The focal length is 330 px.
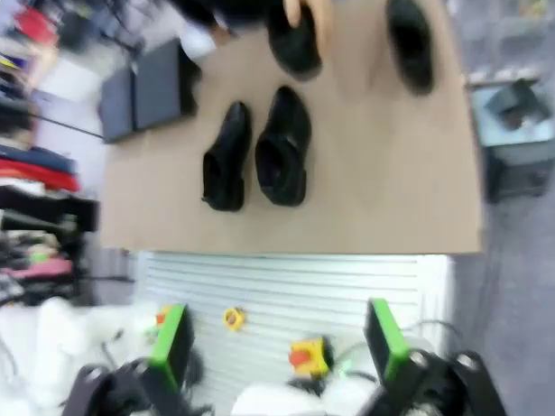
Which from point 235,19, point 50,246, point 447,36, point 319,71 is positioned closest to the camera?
point 447,36

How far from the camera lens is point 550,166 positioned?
31.89 inches

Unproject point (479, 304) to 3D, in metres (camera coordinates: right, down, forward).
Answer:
(0.872, 0.410, 1.186)

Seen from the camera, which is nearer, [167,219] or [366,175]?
[366,175]

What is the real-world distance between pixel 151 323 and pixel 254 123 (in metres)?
0.730

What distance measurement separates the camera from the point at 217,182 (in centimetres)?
72.6

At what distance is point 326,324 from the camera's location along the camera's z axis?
0.747 m

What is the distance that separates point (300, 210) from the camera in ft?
2.208

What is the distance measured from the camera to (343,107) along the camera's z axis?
2.135 ft

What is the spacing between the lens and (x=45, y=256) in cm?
159.9

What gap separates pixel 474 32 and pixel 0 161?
2.425 m

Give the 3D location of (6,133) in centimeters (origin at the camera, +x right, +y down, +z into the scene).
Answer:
(-160.7, -45.7, 143.8)

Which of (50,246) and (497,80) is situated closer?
(497,80)

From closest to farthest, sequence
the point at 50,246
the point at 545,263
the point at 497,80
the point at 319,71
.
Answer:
the point at 319,71 → the point at 545,263 → the point at 497,80 → the point at 50,246

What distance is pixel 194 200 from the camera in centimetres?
84.9

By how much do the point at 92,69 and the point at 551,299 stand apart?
159.94 inches

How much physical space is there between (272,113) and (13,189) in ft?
5.369

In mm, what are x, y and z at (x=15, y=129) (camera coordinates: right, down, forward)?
(-1569, -483, 1484)

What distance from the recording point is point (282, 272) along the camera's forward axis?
83.3 centimetres

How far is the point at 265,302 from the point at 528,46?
66.14 inches

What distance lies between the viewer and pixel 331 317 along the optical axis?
74.3 cm

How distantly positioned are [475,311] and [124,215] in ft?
4.730

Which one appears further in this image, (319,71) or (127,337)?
(127,337)
